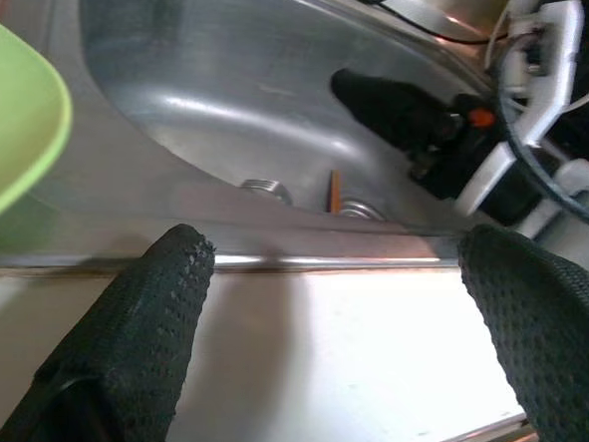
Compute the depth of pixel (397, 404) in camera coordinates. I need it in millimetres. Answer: About 151 millimetres.
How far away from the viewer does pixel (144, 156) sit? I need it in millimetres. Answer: About 171 millimetres.
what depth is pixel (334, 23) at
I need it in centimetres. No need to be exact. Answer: About 49 centimetres.
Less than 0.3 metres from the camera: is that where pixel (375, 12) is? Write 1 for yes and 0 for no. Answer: 0
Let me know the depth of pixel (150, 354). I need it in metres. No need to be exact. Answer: About 0.07 metres.
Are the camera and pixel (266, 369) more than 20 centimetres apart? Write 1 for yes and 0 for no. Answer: 0
